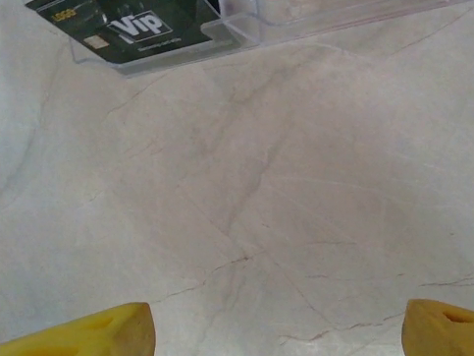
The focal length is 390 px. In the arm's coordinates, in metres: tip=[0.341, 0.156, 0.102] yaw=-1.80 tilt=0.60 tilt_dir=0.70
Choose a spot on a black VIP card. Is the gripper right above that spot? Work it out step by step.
Black VIP card: pixel (125, 24)
Where the gripper would land: (373, 235)
Offset right in the image ~ -0.110 m
Offset up in the image ~ 0.098 m
Image right, in the arm's axes = (cos(yaw), sin(yaw)) = (cos(-1.80), sin(-1.80)) = (-0.227, -0.974)
Image up, in the arm's axes = (-sin(yaw), cos(yaw)) = (0.974, -0.227)
Move = offset right * image right + offset up * image up = -0.110 * (-0.227, -0.974) + 0.098 * (0.974, -0.227) = (0.120, 0.085) m
New position = tip + move = (0.341, 0.156) + (0.120, 0.085) = (0.461, 0.241) m
Length of the move = sqrt(0.120**2 + 0.085**2) = 0.147 m
Lined up (within 0.02 m)? 0.147 >= 0.02, so no
